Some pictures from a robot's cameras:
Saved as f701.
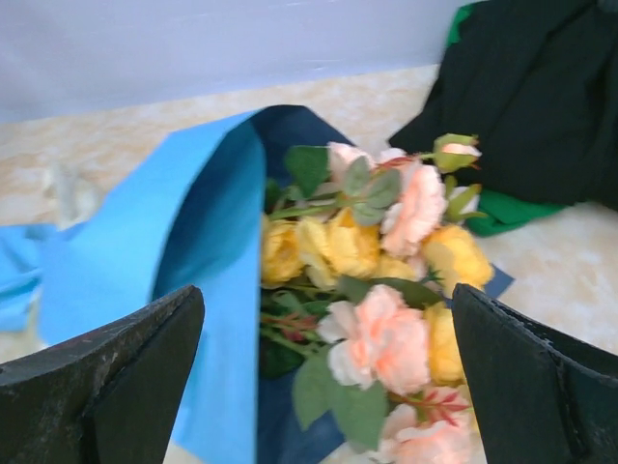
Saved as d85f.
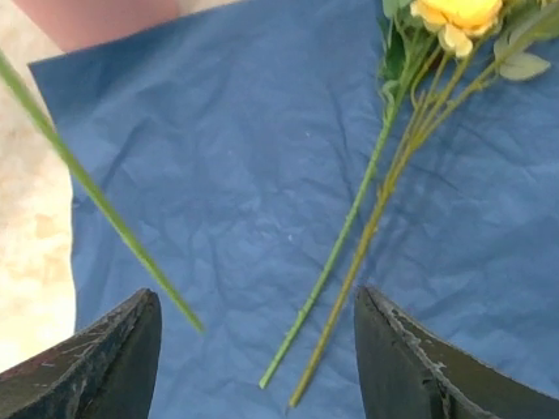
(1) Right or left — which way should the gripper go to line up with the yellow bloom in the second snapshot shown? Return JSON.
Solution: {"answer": "right"}
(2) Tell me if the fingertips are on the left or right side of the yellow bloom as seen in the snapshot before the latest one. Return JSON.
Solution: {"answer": "left"}
